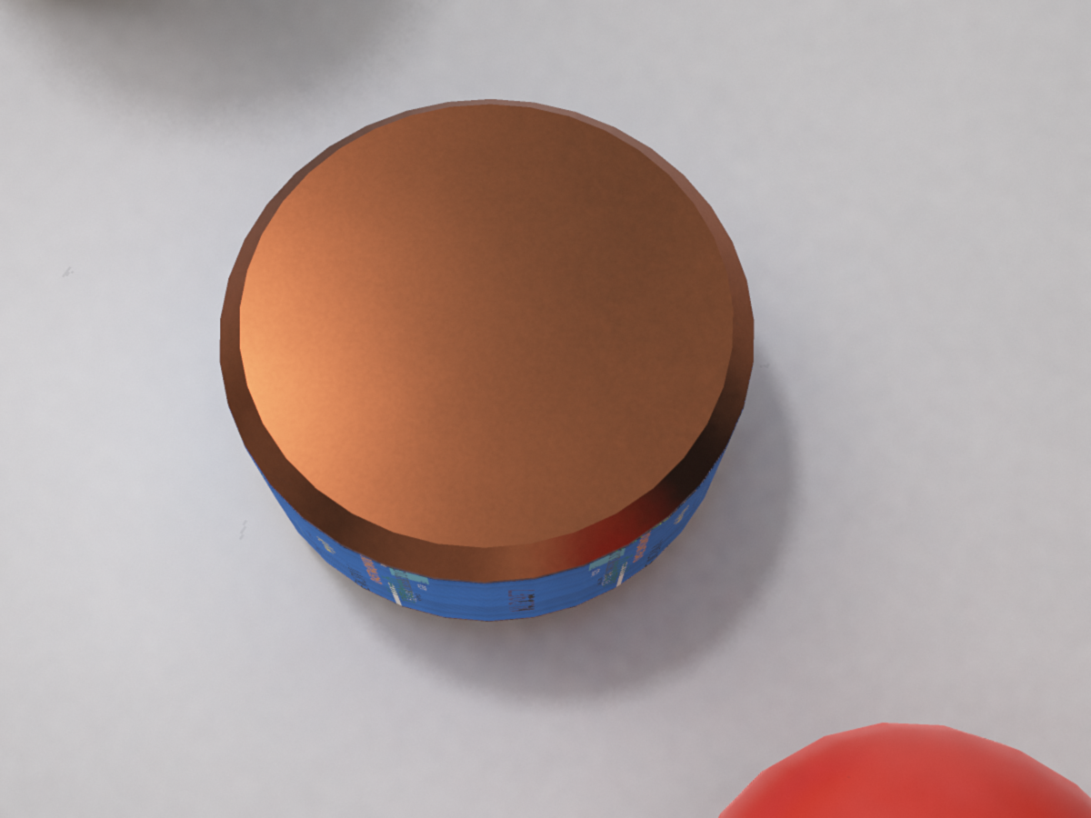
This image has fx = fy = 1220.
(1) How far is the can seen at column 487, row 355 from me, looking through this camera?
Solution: 18.8 cm
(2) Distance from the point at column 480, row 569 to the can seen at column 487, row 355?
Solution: 3.3 cm
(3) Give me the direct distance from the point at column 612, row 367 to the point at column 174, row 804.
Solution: 9.9 cm
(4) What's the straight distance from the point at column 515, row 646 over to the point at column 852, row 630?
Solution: 5.7 cm
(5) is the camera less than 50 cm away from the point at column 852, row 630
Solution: yes
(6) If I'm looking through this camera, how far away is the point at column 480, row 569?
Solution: 17.8 cm
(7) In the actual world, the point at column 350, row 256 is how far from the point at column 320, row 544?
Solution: 4.6 cm
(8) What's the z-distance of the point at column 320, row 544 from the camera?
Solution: 19.3 cm
